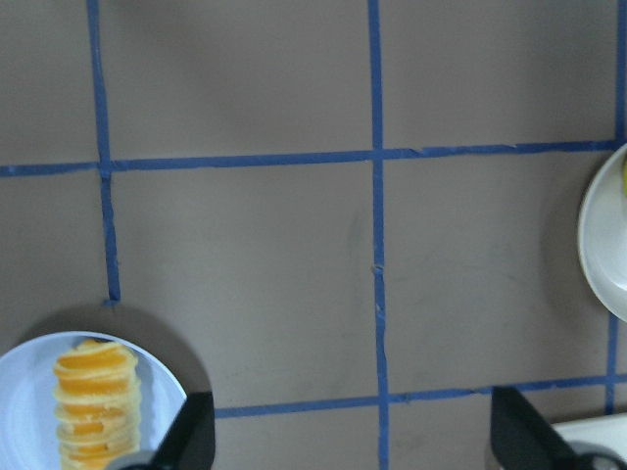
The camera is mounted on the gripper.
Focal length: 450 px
In camera coordinates, the point at [5, 258] has a depth of 40.0 centimeters.
In camera coordinates, the point at [102, 380] has a depth of 37.7 centimeters.
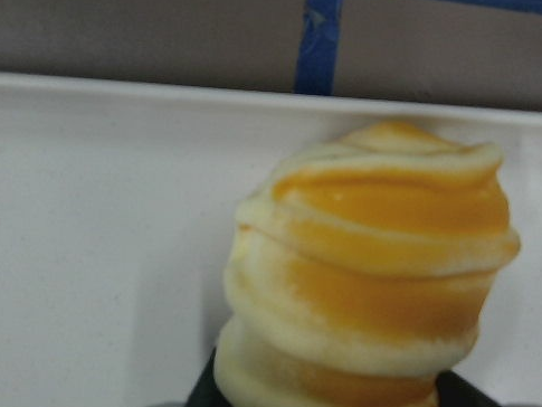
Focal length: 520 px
In camera coordinates, the point at [541, 370] has a depth of 15.0 centimeters.
In camera coordinates, the point at [249, 76] has a depth of 13.2 centimeters.
